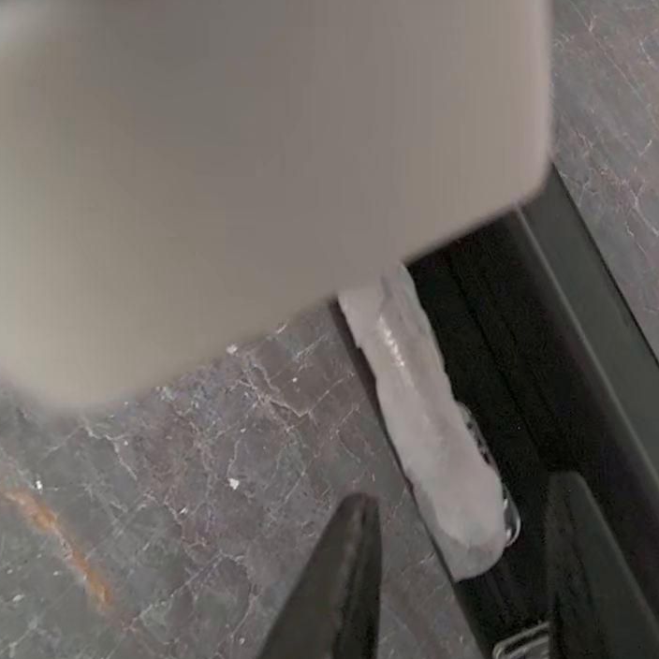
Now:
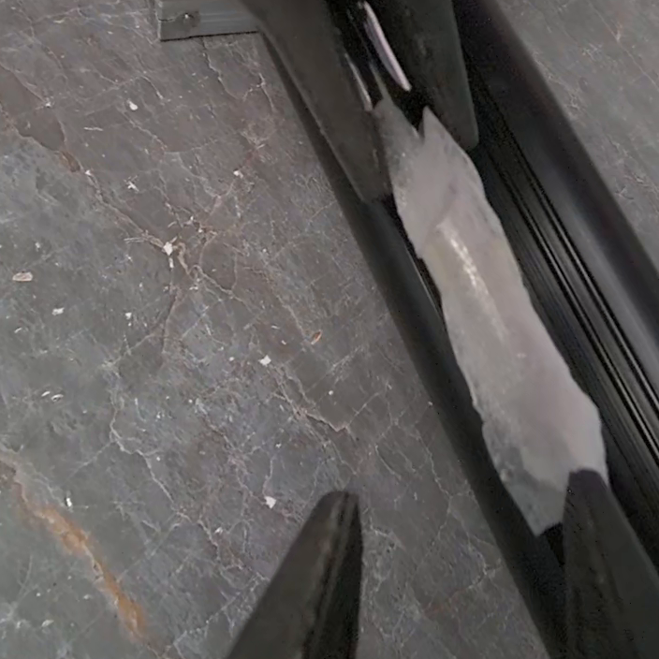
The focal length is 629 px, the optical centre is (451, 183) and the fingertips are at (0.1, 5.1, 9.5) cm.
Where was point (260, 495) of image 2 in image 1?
[224, 477]
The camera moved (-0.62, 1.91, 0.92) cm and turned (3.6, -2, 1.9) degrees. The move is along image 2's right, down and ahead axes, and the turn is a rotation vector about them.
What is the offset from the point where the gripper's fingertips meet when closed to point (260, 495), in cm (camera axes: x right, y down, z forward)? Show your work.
Match in image 1: (224, 477)
Lens distortion: small
Corrected for the turn = (224, 477) rotated by (-3.6, 2, -1.9) degrees = (252, 530)
Shift in y = 530 − 495 = 35 px
Pixels from centre = 530 − 183 = 347 px
Depth = (focal length × move down − pixels from centre × move ahead) / shift = (629 × 1.91 − 347 × 0.92) / 35 = (1201.39 − 319.24) / 35 = 882.15 / 35 = 25.2 cm
Right of the camera ≈ -7.6 cm
Down from the camera ≈ 11.7 cm
Offset = (right, down, depth) − fingertips = (-7.6, 11.7, 25.2) − (0.1, 5.1, 9.5) = (-7.7, 6.6, 15.7) cm
Would the fingertips close on that exact spot? no
